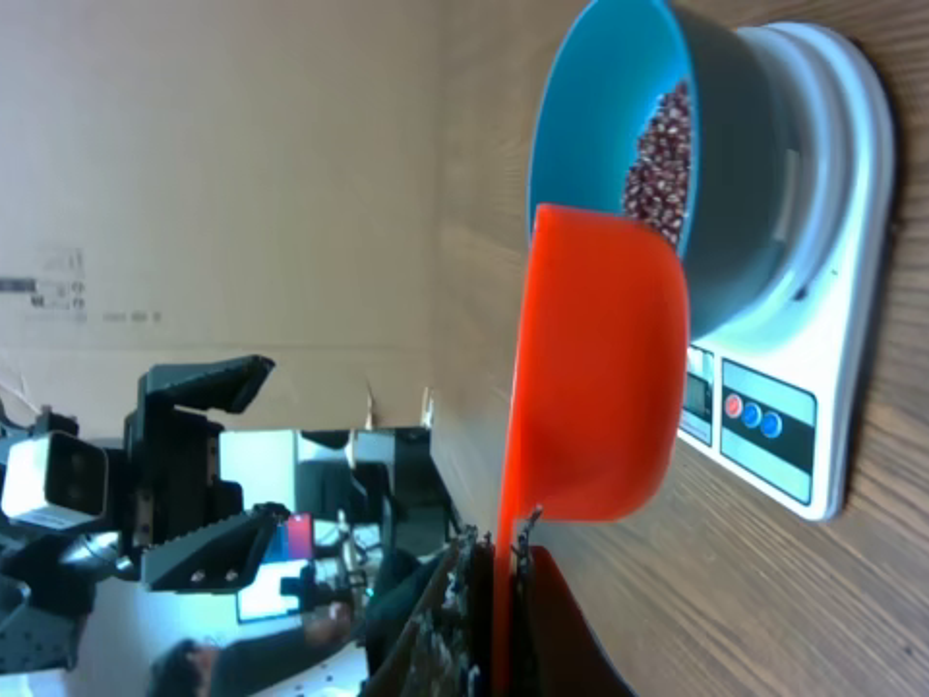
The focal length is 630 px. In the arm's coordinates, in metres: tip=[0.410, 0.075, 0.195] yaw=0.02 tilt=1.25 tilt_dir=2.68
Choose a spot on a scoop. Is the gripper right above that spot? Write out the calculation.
Scoop: pixel (604, 308)
Going straight down, the gripper lands: right of the image
Gap right in the image ≈ -0.001 m
Gap up in the image ≈ 0.041 m
Image right, in the arm's axes = (cos(yaw), sin(yaw)) = (cos(0.02), sin(0.02)) = (1.000, 0.020)
Image up, in the arm's axes = (-sin(yaw), cos(yaw)) = (-0.020, 1.000)
Move = gap right * image right + gap up * image up = -0.001 * (1.000, 0.020) + 0.041 * (-0.020, 1.000) = (-0.002, 0.041) m
Target = tip + move = (0.410, 0.075) + (-0.002, 0.041) = (0.408, 0.116) m
Length of the move = sqrt((-0.002)^2 + 0.041^2) = 0.041 m
Lined up (within 0.02 m)? 0.041 >= 0.02, so no
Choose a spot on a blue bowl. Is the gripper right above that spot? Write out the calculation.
Blue bowl: pixel (639, 47)
Going straight down, the gripper lands: right of the image
Gap right in the image ≈ -0.174 m
Gap up in the image ≈ 0.188 m
Image right, in the arm's axes = (cos(yaw), sin(yaw)) = (cos(0.02), sin(0.02)) = (1.000, 0.020)
Image up, in the arm's axes = (-sin(yaw), cos(yaw)) = (-0.020, 1.000)
Move = gap right * image right + gap up * image up = -0.174 * (1.000, 0.020) + 0.188 * (-0.020, 1.000) = (-0.178, 0.185) m
Target = tip + move = (0.410, 0.075) + (-0.178, 0.185) = (0.232, 0.260) m
Length of the move = sqrt((-0.178)^2 + 0.185^2) = 0.257 m
Lined up (within 0.02 m)? 0.257 >= 0.02, so no
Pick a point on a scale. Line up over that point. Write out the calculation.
Scale: pixel (777, 366)
Going straight down, the gripper lands: right of the image
Gap right in the image ≈ -0.141 m
Gap up in the image ≈ 0.031 m
Image right, in the arm's axes = (cos(yaw), sin(yaw)) = (cos(0.02), sin(0.02)) = (1.000, 0.020)
Image up, in the arm's axes = (-sin(yaw), cos(yaw)) = (-0.020, 1.000)
Move = gap right * image right + gap up * image up = -0.141 * (1.000, 0.020) + 0.031 * (-0.020, 1.000) = (-0.142, 0.028) m
Target = tip + move = (0.410, 0.075) + (-0.142, 0.028) = (0.268, 0.103) m
Length of the move = sqrt((-0.142)^2 + 0.028^2) = 0.145 m
Already lined up (within 0.02 m)? 0.145 >= 0.02, so no
